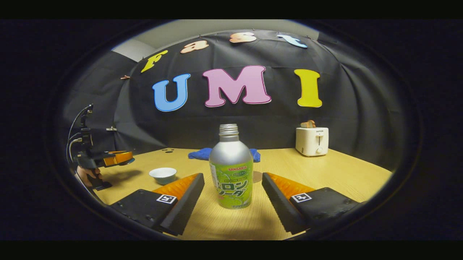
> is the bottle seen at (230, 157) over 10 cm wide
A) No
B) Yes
A)
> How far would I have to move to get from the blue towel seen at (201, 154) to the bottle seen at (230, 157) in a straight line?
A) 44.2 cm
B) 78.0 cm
A)
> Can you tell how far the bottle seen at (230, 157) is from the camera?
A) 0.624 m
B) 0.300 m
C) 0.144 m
C)
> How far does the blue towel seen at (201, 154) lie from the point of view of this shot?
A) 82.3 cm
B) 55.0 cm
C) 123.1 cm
B)
